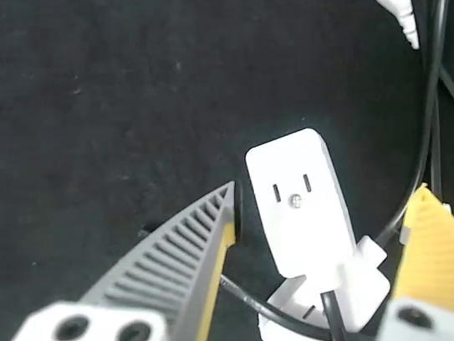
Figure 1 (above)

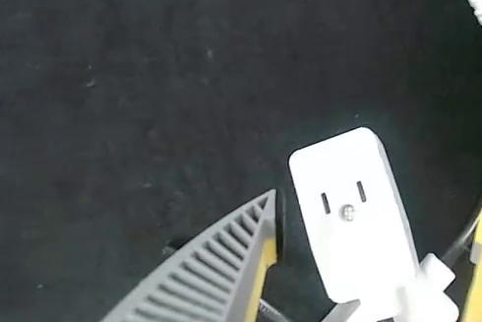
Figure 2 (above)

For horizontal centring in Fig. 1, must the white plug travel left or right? left
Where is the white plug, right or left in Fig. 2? right
